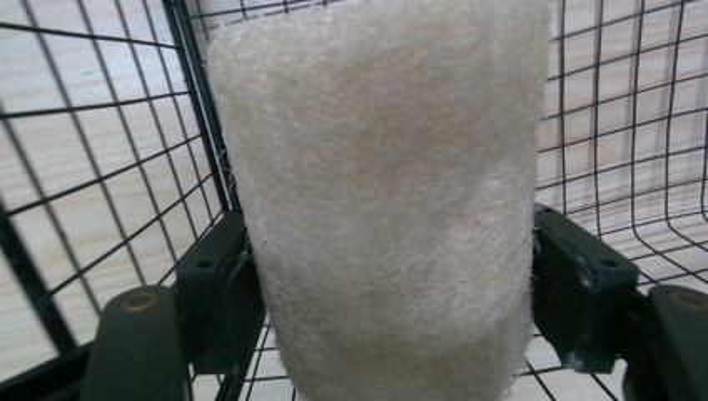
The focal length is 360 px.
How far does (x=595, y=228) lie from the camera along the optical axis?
5.76 inches

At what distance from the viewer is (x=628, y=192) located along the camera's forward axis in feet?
0.464

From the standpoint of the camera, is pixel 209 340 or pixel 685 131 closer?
pixel 209 340

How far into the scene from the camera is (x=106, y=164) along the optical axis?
0.432ft

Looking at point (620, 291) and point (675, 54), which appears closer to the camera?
point (620, 291)

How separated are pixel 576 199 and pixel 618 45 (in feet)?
0.184

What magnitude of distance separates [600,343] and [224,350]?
7.4cm

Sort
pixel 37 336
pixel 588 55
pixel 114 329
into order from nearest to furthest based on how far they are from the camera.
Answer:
pixel 114 329 < pixel 588 55 < pixel 37 336

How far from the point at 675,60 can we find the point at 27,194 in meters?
0.239

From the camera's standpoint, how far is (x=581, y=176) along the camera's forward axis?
13.8 centimetres

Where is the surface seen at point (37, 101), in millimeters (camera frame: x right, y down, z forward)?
(-108, -34, 123)

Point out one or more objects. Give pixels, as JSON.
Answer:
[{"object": "black basket", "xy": [101, 167]}]

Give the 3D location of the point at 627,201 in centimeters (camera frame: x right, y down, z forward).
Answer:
(10.8, 0.0, 14.3)

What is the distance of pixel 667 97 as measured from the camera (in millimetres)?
130

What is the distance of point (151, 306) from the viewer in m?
0.063

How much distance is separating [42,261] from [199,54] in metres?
0.107

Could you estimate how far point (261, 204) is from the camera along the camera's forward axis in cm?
6.2

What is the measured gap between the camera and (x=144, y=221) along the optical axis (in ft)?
0.458
